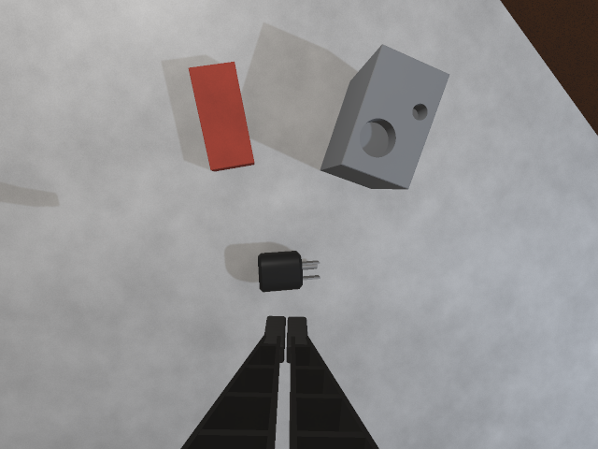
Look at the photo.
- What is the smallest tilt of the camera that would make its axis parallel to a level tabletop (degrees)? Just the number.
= 80
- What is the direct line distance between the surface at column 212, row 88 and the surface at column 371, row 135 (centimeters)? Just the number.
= 12
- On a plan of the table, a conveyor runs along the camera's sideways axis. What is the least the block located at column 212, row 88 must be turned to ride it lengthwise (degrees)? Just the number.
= 80
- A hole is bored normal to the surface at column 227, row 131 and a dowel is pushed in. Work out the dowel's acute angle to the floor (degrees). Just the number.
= 90
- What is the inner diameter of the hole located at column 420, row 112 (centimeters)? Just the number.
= 1
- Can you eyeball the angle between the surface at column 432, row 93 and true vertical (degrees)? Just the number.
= 90
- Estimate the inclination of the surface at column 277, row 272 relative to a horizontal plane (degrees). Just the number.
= 2
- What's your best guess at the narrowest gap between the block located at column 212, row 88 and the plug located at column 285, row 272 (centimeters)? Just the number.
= 7
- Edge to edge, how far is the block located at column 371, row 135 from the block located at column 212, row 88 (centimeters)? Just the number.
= 6
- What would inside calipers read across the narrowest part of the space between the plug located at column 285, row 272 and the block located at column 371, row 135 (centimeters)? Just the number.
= 7
